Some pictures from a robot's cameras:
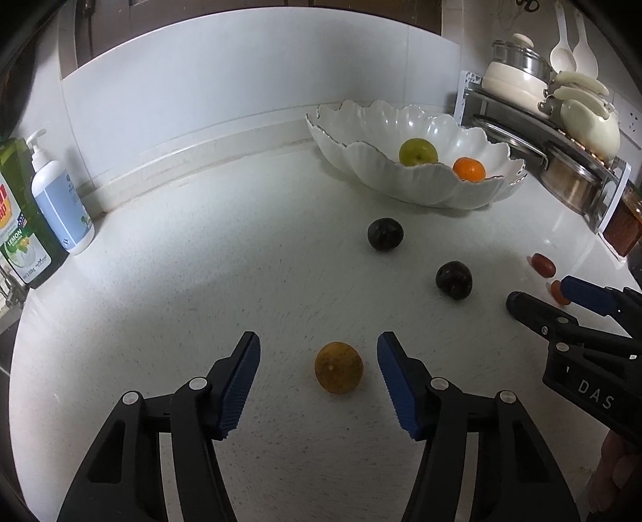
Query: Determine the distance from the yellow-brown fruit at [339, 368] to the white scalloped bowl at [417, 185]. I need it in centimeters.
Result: 15.8
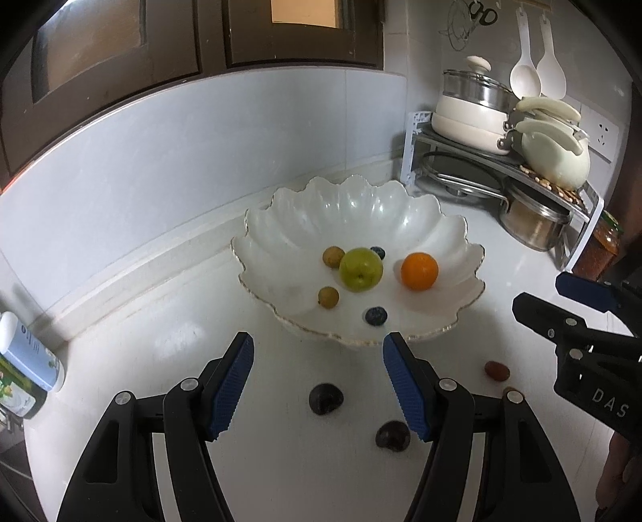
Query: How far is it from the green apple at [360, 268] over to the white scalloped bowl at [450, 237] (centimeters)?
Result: 14.1
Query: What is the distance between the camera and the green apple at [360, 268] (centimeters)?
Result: 25.3
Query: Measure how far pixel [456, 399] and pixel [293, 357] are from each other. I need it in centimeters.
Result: 18.9
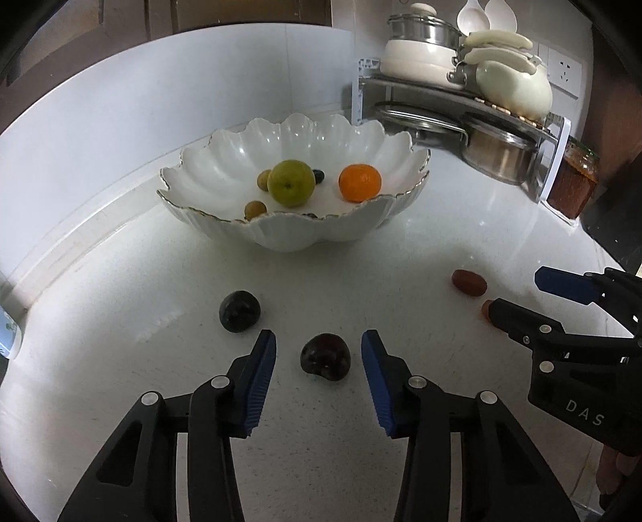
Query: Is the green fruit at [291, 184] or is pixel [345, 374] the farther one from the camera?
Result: green fruit at [291, 184]
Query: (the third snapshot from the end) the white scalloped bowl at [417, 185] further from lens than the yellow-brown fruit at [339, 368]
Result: Yes
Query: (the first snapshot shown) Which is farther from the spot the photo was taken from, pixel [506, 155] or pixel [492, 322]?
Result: pixel [506, 155]
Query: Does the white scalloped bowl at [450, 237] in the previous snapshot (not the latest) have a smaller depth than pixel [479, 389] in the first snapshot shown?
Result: No
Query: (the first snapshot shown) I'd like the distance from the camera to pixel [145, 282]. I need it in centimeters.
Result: 18.2
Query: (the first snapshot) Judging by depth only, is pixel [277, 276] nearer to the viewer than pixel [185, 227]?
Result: Yes
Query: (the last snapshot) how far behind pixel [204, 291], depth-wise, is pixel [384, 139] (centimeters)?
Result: 9.1
